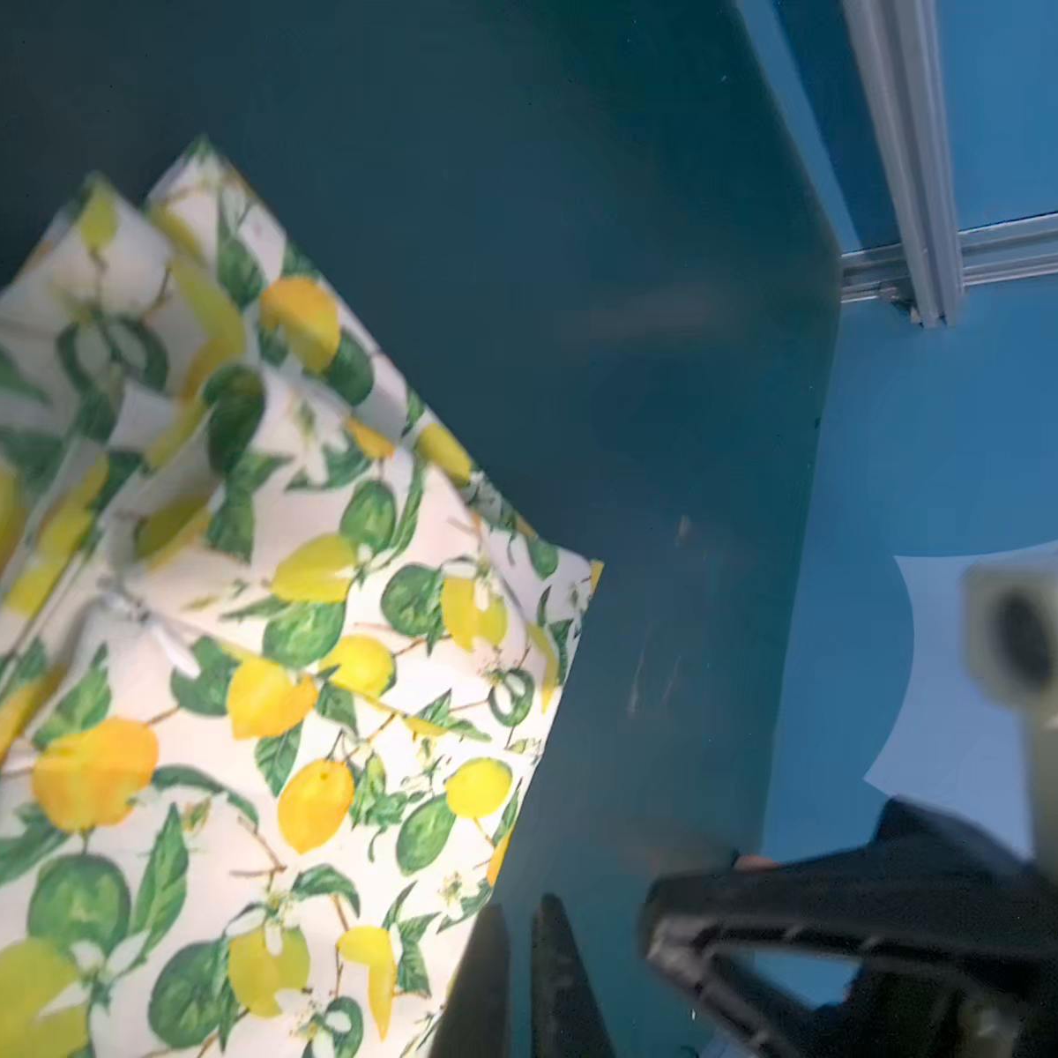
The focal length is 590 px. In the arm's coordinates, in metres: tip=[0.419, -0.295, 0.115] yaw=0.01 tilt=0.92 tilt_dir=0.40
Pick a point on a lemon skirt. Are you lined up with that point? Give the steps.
Lemon skirt: pixel (235, 642)
Going straight down, the gripper lands at: (255, 761)
Error right in the picture ≈ -0.004 m
Error up in the picture ≈ 0.029 m
Picture right, in the arm's axes = (cos(yaw), sin(yaw)) = (cos(0.01), sin(0.01)) = (1.000, 0.010)
Picture up, in the arm's axes = (-sin(yaw), cos(yaw)) = (-0.010, 1.000)
Move = error right × picture right + error up × picture up = -0.004 × (1.000, 0.010) + 0.029 × (-0.010, 1.000) = (-0.004, 0.029) m
Goal = tip + move = (0.419, -0.295) + (-0.004, 0.029) = (0.415, -0.266) m
Distance to move = √((-0.004)² + 0.029²) = 0.029 m
Lined up (within 0.02 m)? 0.029 ≥ 0.02, so no
